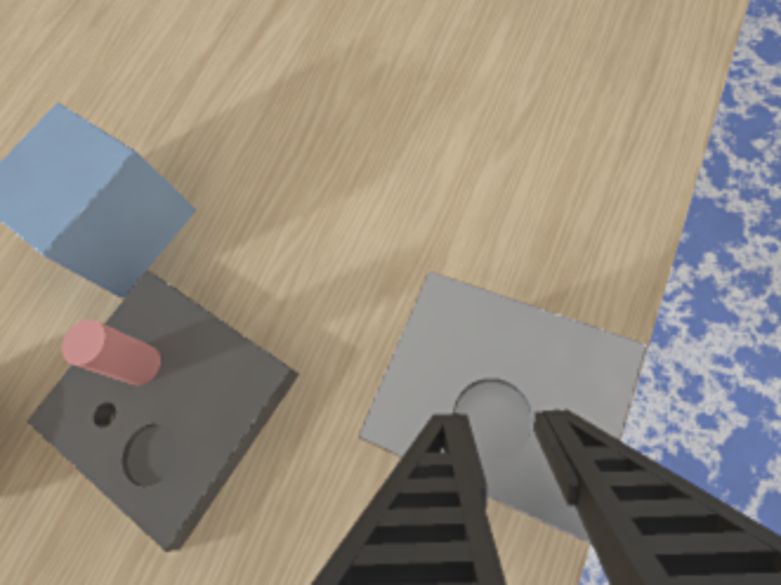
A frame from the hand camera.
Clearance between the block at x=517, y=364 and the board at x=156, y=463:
2.2 in
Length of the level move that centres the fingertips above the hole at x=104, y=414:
6.9 in
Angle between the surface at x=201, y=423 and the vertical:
90°
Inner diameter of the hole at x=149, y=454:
1.0 in
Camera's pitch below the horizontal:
68°
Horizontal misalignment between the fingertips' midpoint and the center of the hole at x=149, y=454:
5.9 in
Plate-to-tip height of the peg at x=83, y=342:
1.6 in
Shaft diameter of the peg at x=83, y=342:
0.7 in
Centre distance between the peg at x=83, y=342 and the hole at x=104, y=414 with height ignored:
1.0 in
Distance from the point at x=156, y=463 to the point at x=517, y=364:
6.7 in
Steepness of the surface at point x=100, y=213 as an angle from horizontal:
89°
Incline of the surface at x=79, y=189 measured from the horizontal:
1°
